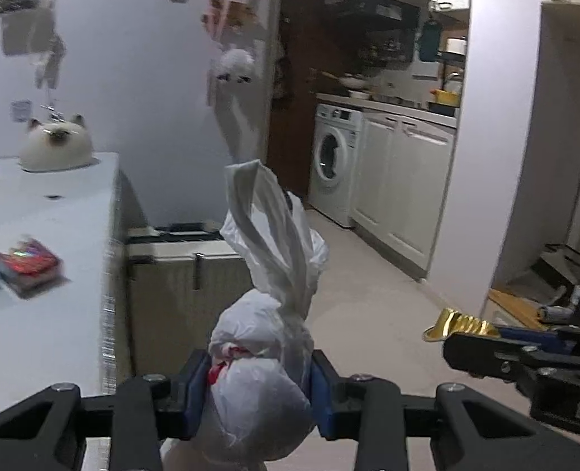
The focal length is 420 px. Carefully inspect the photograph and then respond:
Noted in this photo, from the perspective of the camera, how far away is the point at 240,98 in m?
1.121

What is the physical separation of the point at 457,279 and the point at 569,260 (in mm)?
574

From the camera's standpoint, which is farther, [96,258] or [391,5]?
[391,5]

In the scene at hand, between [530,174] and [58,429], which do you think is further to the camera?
[530,174]

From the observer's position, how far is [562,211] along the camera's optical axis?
167.5cm

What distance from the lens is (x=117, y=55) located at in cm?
95.8

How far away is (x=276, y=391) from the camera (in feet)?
0.407

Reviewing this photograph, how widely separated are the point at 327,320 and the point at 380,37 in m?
2.424

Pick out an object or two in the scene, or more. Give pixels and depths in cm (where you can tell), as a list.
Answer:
- red packet [28, 266]: 35.9 cm
- washing machine [332, 163]: 302.2 cm
- knotted white plastic bag [260, 381]: 12.4 cm
- gold wrapper [455, 323]
- cat-shaped ornament [56, 143]: 80.0 cm

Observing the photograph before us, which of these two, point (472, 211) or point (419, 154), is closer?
point (472, 211)

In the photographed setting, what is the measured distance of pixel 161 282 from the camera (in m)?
0.983

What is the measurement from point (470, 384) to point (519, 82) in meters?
1.229

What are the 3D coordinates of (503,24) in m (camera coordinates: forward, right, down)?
(1.480, 0.943, -0.927)

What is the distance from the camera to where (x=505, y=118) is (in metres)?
1.560

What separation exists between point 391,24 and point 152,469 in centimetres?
327.9

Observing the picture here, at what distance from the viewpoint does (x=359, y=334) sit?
1726mm

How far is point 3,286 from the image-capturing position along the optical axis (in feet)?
1.185

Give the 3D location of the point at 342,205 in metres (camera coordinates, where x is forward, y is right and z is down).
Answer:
(2.939, 0.374, -0.210)
